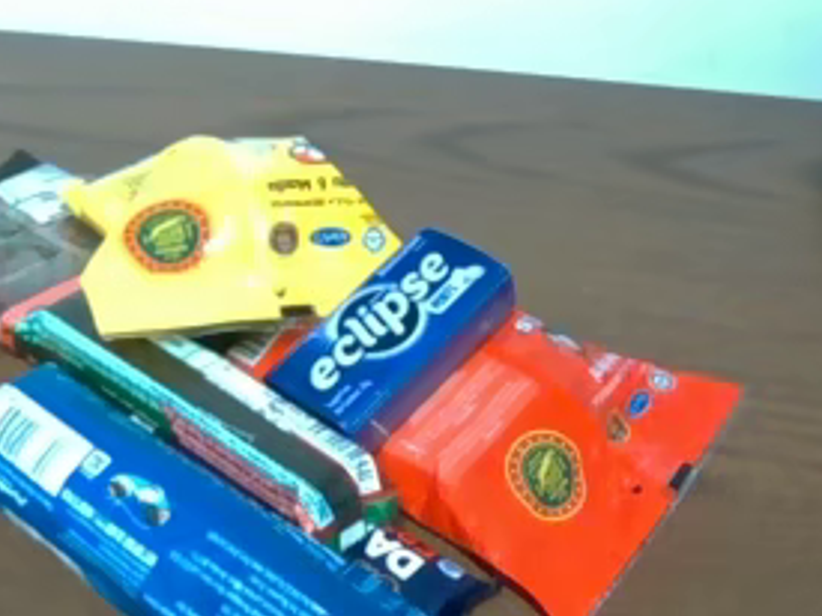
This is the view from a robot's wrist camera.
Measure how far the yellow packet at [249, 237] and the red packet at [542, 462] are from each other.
11.7 centimetres
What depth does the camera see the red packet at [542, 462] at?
29.5 centimetres
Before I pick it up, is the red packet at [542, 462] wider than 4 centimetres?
yep
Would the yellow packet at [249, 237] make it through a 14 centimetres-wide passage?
yep
